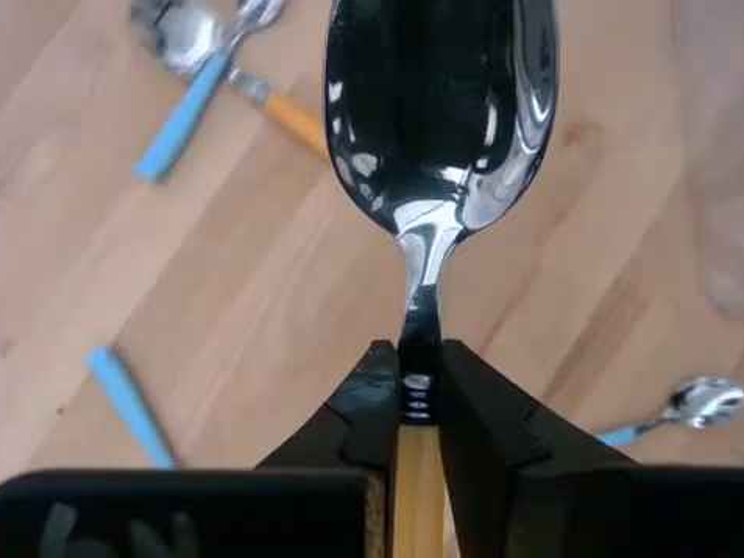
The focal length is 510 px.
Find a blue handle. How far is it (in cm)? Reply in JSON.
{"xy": [162, 153], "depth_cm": 30.2}
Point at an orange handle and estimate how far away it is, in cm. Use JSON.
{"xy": [284, 111], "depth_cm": 30.7}
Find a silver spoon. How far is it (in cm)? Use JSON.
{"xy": [707, 401], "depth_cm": 29.9}
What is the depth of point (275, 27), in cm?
31.7
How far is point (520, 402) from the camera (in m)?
0.075
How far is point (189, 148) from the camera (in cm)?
31.1
